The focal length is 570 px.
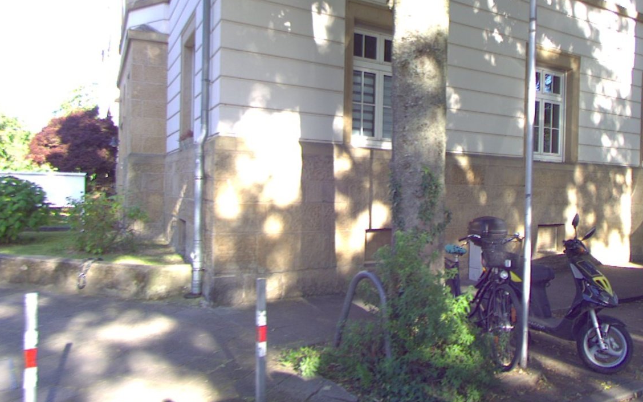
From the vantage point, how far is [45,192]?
10.5 m

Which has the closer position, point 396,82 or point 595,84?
point 396,82

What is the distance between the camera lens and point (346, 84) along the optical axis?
7740mm

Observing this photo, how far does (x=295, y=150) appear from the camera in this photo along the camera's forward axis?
24.1ft

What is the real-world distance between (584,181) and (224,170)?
23.6 ft

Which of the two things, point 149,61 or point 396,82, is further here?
point 149,61

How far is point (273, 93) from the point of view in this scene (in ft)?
23.8

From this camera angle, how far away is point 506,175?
9.39 m

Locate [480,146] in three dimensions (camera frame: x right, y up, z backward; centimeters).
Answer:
(263, 86, -916)

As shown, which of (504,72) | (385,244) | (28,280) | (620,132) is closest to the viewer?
(385,244)

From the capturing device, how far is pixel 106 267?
7.38 m

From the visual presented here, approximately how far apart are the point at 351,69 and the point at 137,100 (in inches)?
214

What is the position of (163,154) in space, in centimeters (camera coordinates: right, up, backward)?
(-317, 91, -1162)

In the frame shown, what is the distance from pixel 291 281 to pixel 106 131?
15.2m

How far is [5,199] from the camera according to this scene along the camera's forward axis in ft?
32.5

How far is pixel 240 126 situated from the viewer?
701cm

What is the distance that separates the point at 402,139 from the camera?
4.78 m

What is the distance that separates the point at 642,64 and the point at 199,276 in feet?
32.7

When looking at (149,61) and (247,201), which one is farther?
(149,61)

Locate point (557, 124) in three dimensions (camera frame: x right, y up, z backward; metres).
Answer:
(4.63, 1.45, -10.82)

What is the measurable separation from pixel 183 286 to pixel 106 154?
46.0 feet

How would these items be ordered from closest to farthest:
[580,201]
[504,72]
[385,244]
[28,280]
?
1. [385,244]
2. [28,280]
3. [504,72]
4. [580,201]

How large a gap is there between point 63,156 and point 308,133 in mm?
14702
